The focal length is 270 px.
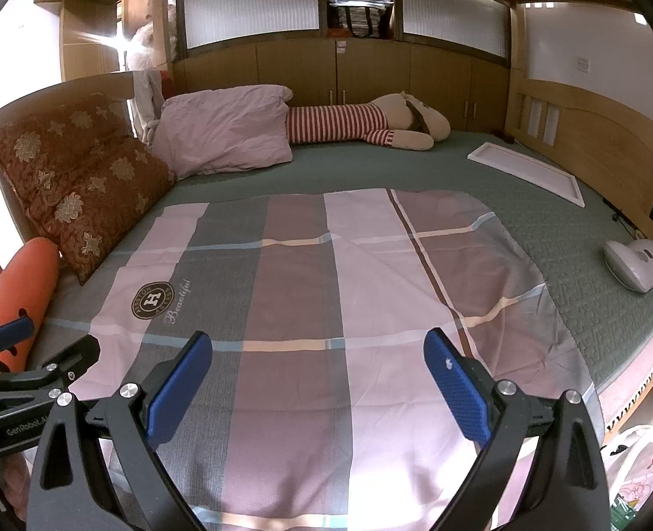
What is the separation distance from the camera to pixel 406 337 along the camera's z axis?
311 millimetres

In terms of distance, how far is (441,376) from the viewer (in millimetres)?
89

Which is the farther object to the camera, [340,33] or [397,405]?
[340,33]

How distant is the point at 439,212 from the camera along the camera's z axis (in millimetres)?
522

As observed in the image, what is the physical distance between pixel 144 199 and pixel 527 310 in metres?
0.823

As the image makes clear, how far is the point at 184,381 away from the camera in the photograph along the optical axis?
7.4 cm

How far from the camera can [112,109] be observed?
505mm

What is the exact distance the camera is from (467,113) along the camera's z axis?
1.198 m

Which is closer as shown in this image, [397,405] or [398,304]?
[397,405]

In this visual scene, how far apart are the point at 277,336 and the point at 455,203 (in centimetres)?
45.4

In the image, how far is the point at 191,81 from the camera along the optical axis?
1004 millimetres

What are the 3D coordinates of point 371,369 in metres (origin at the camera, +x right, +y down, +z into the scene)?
(0.050, 0.115, 0.282)

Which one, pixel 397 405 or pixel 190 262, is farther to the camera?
pixel 190 262

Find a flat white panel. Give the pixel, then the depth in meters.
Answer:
(530, 172), 0.786 meters

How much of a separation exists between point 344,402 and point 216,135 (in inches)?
32.67

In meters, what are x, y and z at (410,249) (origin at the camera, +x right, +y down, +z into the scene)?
(0.142, -0.026, 0.442)

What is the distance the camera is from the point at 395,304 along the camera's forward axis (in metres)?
0.351

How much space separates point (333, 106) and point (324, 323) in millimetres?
936

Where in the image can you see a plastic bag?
(635,468)
